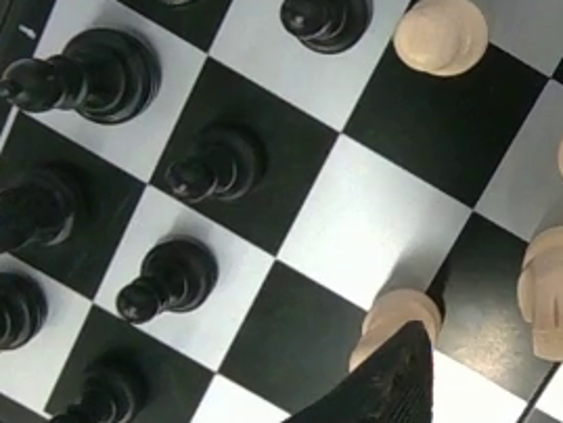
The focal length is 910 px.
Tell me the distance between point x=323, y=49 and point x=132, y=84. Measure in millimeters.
Close to 40 mm.

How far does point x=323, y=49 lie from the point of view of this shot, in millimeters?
I'd say 181 mm.

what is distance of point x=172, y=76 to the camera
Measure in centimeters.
Roughly 20.1 cm from the viewpoint.

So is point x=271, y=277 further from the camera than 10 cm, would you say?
yes

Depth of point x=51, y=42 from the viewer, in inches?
The camera is 8.2 in from point x=51, y=42.

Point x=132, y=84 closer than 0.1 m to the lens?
no

